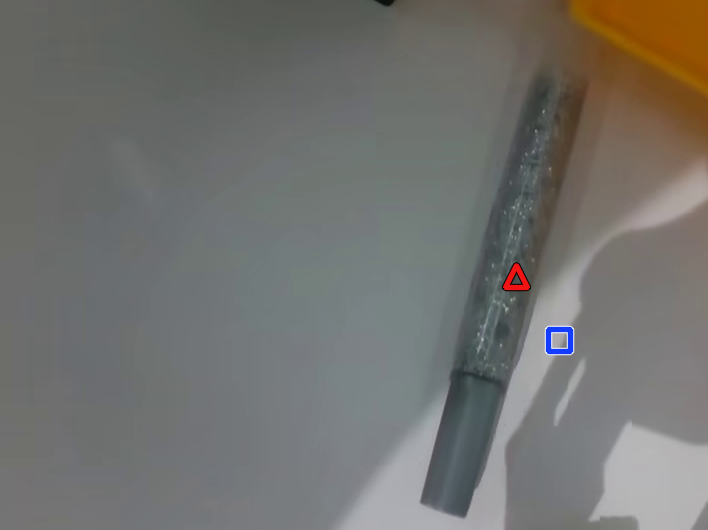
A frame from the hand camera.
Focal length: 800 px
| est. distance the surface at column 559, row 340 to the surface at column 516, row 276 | 21 mm |
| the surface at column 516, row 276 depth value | 196 mm |
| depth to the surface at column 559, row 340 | 203 mm |
